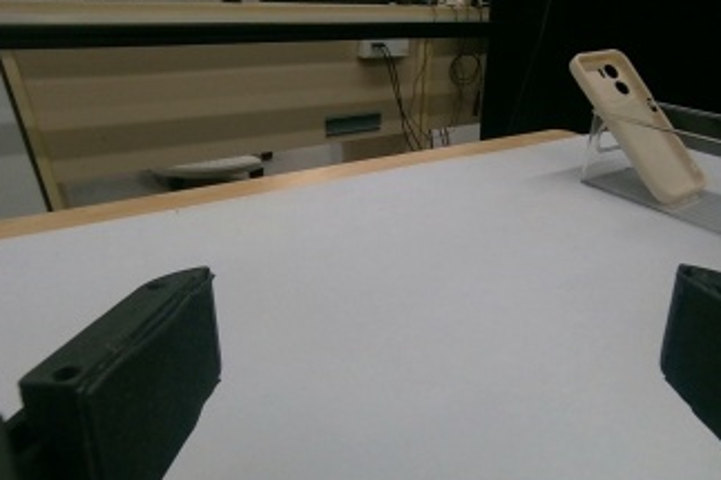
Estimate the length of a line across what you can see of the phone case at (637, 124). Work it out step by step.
Actual size ≈ 17.3 cm
Opposite edges: (589, 52), (686, 197)
Size in pixels = sqrt((686 - 589)^2 + (197 - 52)^2) = 174 px
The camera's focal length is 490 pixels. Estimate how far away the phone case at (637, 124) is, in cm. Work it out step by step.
Distance = focal length * actual size / size in pixels = 490 * 17.3 / 174 = 48.7 cm
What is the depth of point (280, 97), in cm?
145.3
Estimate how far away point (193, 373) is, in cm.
8.3
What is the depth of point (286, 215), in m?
0.404
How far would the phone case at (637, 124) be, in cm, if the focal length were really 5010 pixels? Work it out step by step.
Distance = focal length * actual size / size in pixels = 5010 * 17.3 / 174 = 498.1 cm
